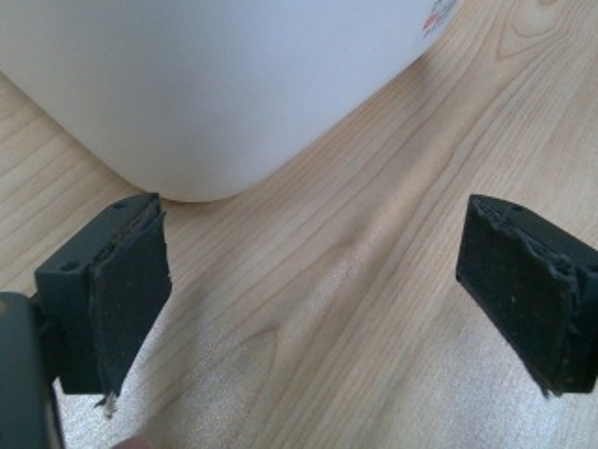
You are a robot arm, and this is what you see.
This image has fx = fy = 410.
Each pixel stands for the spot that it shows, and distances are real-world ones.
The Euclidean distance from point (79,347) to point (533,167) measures 7.0 inches.
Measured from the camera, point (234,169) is 4.8 inches away.
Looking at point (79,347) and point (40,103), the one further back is point (40,103).
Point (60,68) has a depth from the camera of 4.1 inches.
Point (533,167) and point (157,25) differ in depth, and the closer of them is point (157,25).
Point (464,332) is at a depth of 5.1 inches.
